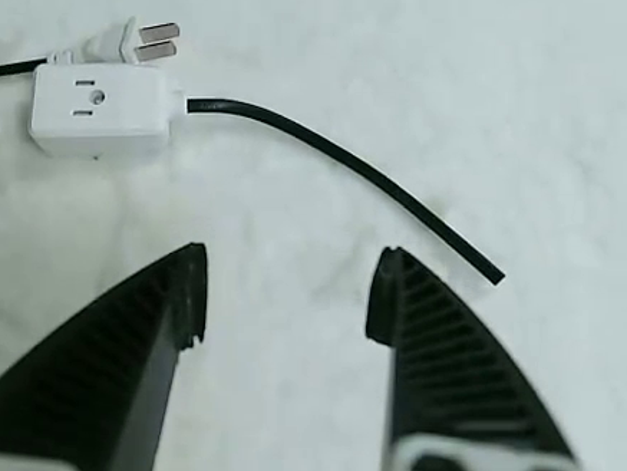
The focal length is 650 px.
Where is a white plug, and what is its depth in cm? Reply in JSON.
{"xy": [92, 111], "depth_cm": 22.6}
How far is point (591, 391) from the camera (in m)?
0.207
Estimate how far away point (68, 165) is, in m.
0.240
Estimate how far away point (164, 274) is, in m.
0.126
